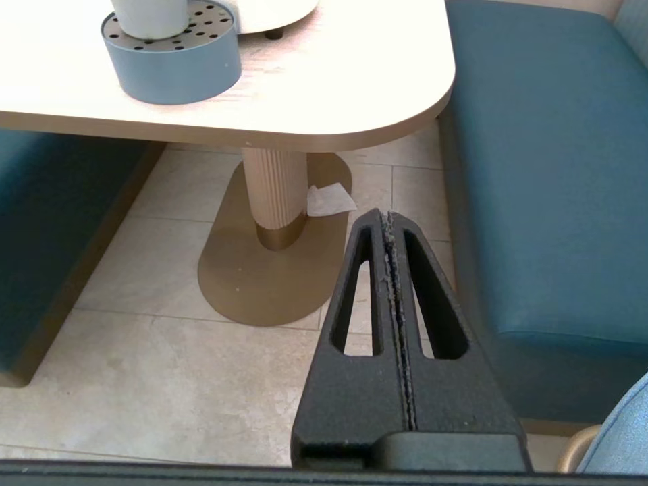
1. Between the tray at (x=173, y=67) and point (x=534, y=258), what's the distance?
(A) 4.364 m (B) 0.562 m (C) 2.204 m (D) 1.113 m
(B)
2. i need the depth for the tray at (x=173, y=67)
(A) 0.377 m (B) 0.706 m
(A)
3. Please tell me the depth of point (x=362, y=158) as seen from the camera.
(A) 1.070 m (B) 3.167 m (C) 1.536 m (D) 2.206 m
(C)
4. Can you tell how far point (x=517, y=229) is from the camera?
(A) 3.243 m (B) 1.501 m (C) 0.694 m
(C)
5. how far between point (x=467, y=84) and point (x=538, y=397)
(A) 0.318 m (B) 0.692 m
(B)
6. Give the depth of point (x=534, y=258) relative to the camera.
(A) 3.219 m (B) 0.656 m (C) 1.114 m (D) 1.894 m
(B)
